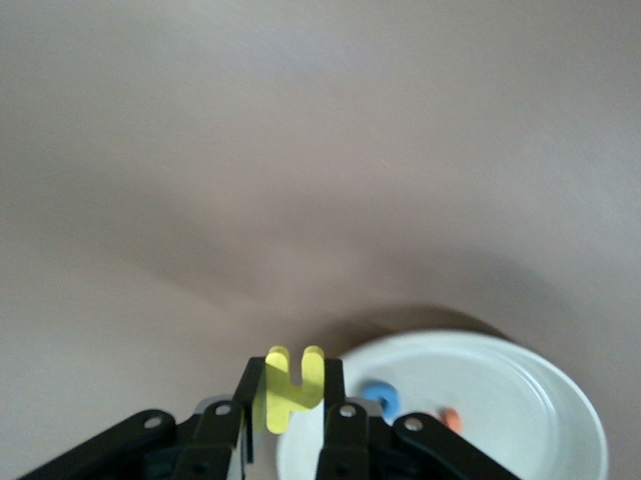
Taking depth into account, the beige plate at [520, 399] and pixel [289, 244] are seventeen centimetres apart.
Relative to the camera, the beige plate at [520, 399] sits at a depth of twenty-four centimetres.
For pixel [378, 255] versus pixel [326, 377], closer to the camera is pixel [326, 377].
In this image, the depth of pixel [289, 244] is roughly twenty-three centimetres.
